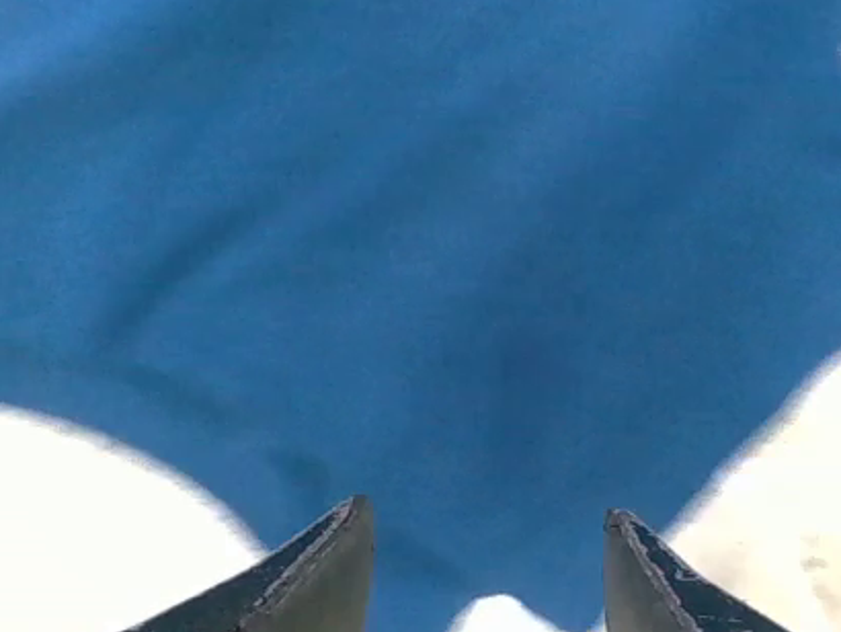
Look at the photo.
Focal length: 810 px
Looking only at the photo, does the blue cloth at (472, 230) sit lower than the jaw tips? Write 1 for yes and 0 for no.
0.
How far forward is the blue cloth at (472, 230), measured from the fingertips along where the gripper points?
Estimated 10.9 cm.
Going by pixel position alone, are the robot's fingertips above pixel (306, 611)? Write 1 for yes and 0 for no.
1.
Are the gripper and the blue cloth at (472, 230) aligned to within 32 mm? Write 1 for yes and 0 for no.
1
